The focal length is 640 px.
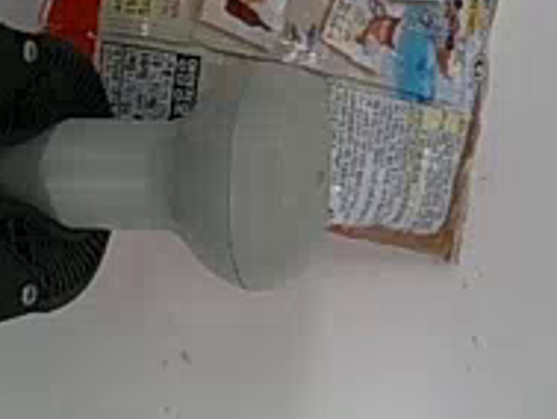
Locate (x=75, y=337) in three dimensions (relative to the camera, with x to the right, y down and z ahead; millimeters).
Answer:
(-81, 51, 263)

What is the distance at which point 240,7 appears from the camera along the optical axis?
0.232 metres

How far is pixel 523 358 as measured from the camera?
36.5 centimetres

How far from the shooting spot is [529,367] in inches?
14.44

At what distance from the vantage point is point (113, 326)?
270 mm

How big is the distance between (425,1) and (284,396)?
0.623ft

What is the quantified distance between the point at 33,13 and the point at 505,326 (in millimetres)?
288

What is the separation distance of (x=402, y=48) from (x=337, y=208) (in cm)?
7.4

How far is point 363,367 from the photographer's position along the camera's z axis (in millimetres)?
320

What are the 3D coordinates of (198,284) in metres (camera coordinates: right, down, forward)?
(-0.034, 0.033, 0.285)

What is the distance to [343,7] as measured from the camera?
0.828 ft

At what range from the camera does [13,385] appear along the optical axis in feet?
0.833

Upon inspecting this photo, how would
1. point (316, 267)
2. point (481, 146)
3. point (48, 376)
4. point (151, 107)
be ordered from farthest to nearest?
1. point (481, 146)
2. point (316, 267)
3. point (48, 376)
4. point (151, 107)

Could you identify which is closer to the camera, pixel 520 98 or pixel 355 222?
pixel 355 222

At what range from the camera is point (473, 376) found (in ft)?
1.144

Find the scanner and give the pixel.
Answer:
(263, 178)

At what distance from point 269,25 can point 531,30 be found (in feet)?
0.690

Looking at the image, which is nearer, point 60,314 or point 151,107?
point 151,107
